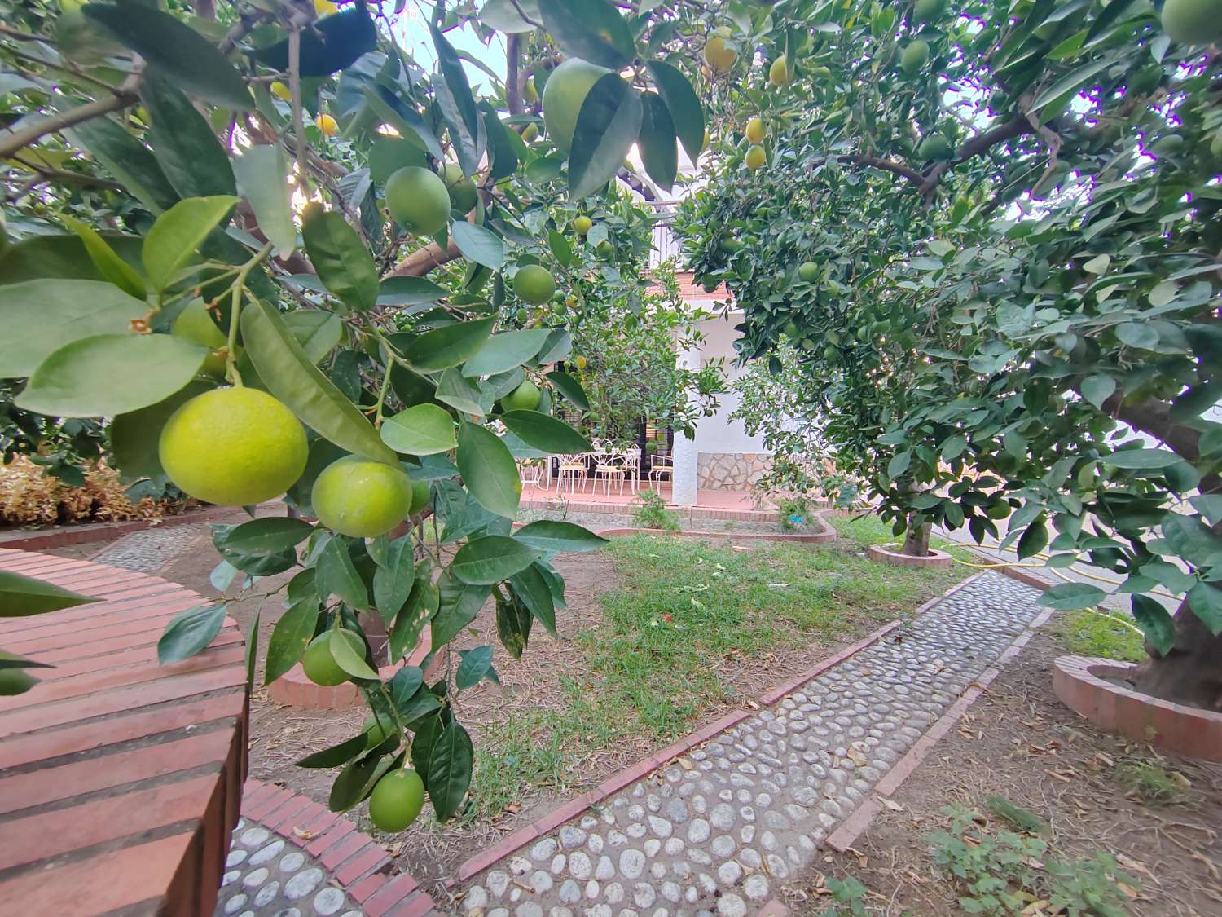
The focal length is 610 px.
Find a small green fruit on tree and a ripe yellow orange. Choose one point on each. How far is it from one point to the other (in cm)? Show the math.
Small green fruit on tree: at (362, 496), depth ~ 34.9 cm
Ripe yellow orange: at (234, 447), depth ~ 30.1 cm
Difference in the image plane ~ 5.1 cm
Depth difference = 34.9 - 30.1 = 4.8 cm
Total distance = sqrt(difference in the image plane**2 + depth difference**2) = sqrt(5.1**2 + 4.8**2) = 7.0 cm
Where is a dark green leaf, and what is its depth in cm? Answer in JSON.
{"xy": [110, 376], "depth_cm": 27.7}
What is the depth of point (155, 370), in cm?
28.3
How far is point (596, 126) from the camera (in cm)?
39.3
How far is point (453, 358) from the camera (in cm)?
42.2
